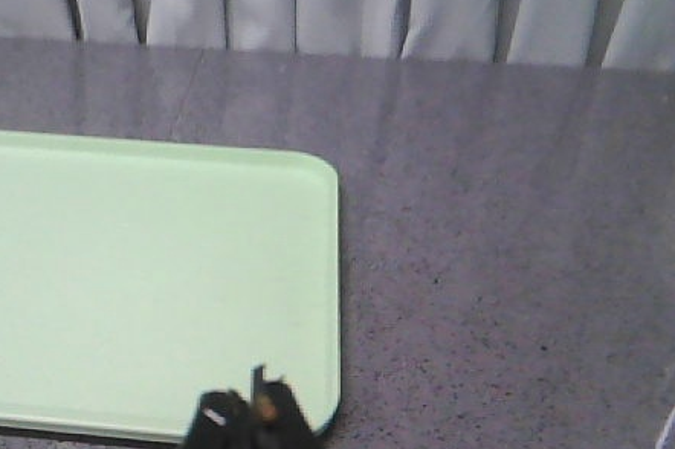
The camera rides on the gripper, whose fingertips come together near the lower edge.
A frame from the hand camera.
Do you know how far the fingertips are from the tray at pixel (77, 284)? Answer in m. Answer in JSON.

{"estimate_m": 0.317}

